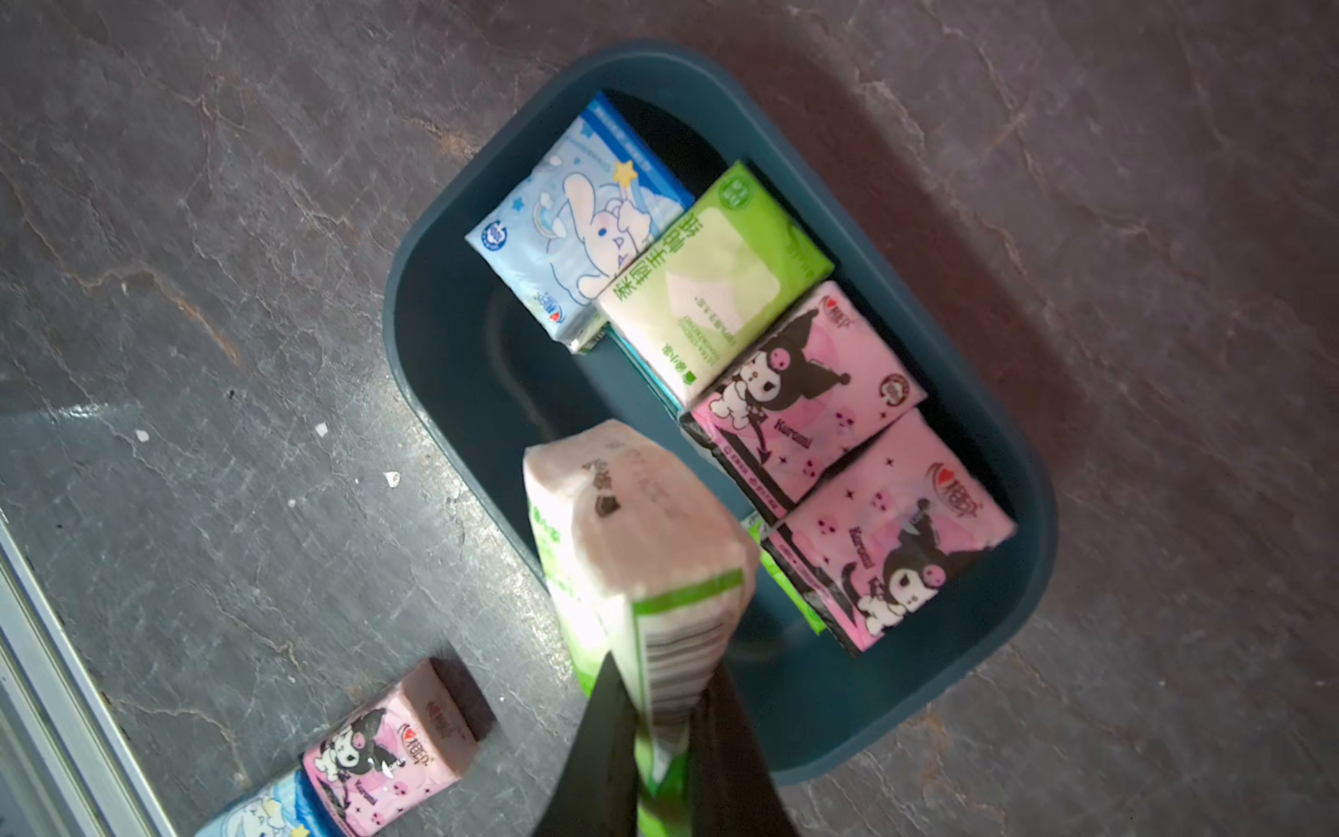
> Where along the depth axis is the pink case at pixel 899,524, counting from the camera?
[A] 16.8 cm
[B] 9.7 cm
A
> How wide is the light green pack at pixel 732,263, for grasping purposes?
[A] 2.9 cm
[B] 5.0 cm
B
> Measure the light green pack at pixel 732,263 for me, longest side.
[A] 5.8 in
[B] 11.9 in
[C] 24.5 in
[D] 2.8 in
D
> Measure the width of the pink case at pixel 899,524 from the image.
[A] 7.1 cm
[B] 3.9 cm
A
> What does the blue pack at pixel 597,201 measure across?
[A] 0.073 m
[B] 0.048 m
B
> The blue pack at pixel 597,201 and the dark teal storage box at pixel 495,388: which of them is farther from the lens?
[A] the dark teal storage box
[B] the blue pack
A
